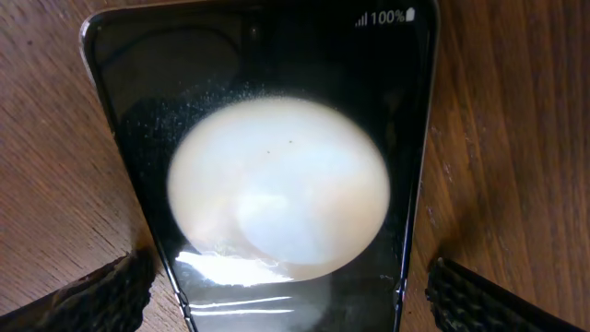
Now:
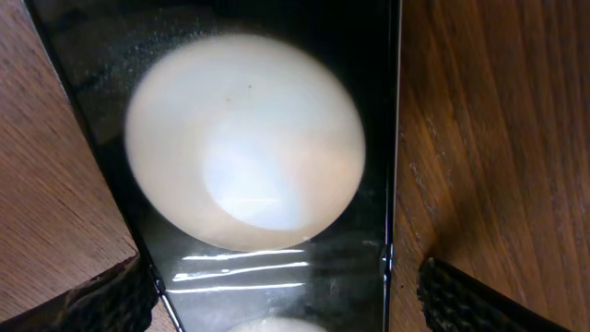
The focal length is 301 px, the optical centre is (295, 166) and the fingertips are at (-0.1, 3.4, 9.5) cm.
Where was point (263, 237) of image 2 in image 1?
[288, 269]
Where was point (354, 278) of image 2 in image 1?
[368, 307]
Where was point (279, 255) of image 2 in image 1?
[301, 284]
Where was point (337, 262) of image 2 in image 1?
[354, 293]
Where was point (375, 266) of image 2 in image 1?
[389, 298]
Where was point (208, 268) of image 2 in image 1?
[233, 294]
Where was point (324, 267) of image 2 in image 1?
[341, 297]
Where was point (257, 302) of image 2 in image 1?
[276, 326]
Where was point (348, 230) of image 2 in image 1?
[366, 264]
